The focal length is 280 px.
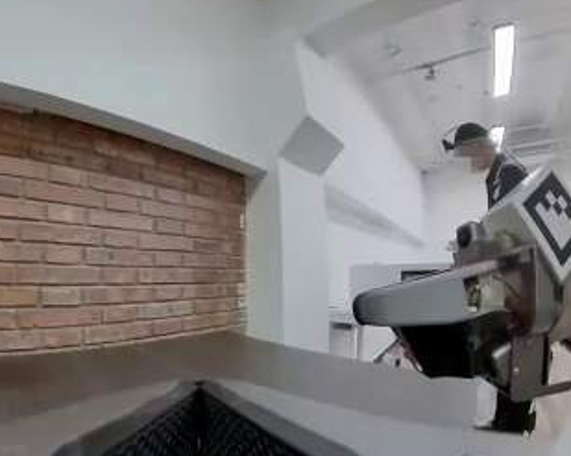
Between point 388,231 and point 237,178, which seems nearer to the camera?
point 237,178

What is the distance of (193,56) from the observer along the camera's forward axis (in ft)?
3.104

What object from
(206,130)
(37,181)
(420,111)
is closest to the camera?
(37,181)

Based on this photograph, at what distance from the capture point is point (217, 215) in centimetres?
114.1

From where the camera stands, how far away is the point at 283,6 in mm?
1415

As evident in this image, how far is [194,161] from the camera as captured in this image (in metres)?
1.067

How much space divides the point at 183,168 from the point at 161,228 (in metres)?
0.264

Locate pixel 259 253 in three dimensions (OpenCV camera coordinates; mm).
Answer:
(-111, 115, 1227)

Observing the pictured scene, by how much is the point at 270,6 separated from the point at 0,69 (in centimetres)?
155.5

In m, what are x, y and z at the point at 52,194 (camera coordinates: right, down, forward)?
(-0.639, -0.102, 0.590)

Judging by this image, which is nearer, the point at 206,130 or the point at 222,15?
the point at 206,130

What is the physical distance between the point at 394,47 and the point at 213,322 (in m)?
3.058

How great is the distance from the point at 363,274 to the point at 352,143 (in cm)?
113.8

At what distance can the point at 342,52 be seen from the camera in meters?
2.645

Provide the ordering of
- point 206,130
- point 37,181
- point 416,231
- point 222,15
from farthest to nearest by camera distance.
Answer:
point 416,231 → point 222,15 → point 206,130 → point 37,181

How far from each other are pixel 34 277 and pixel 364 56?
329.2cm

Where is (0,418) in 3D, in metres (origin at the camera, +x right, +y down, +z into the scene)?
(-0.387, 0.287, 0.209)

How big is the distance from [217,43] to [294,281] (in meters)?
1.111

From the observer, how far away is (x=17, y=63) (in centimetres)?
42.0

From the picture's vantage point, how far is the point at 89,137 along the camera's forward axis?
69.8 centimetres

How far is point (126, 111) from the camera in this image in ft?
2.256

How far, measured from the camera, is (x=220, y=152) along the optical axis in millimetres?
1008

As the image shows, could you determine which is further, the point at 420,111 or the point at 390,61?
the point at 420,111
